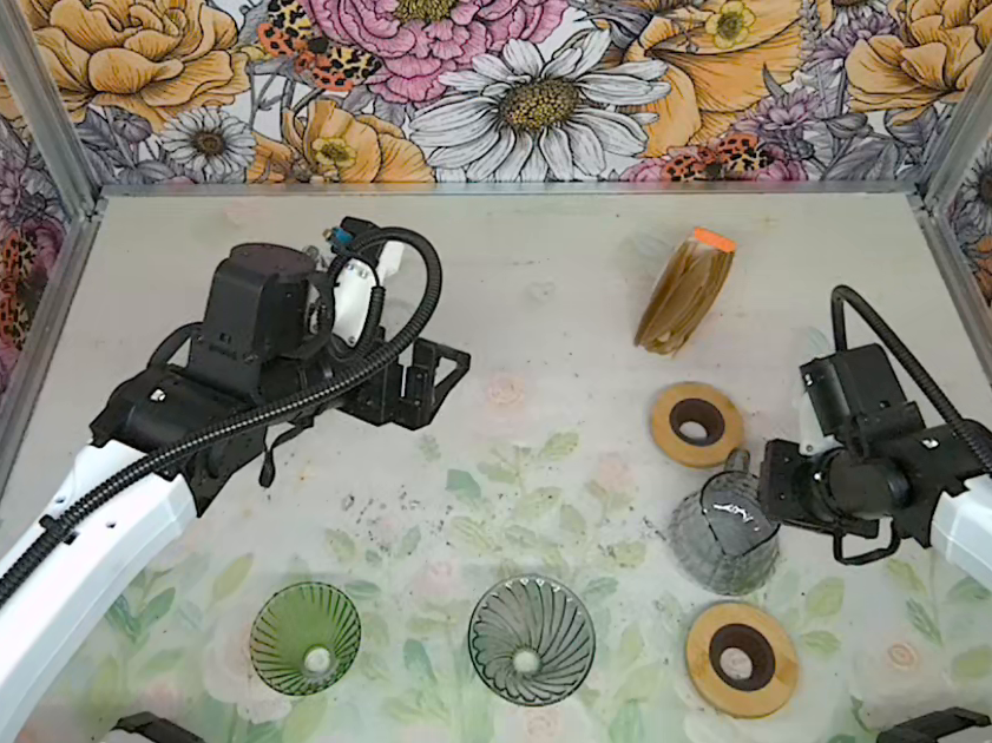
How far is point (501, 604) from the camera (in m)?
0.805
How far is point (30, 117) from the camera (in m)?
1.142
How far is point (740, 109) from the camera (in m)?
1.198
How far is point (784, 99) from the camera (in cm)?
118.8
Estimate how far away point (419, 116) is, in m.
1.199
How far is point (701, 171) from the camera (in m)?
1.285
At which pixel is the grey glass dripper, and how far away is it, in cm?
(532, 640), 83.0 cm
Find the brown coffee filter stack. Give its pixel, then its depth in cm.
(687, 285), 104.7 cm
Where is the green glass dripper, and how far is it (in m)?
(306, 638), 0.830 m
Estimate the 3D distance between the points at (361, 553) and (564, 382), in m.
0.314
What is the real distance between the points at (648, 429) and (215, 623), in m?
0.492
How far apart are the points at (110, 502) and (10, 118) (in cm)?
79.1
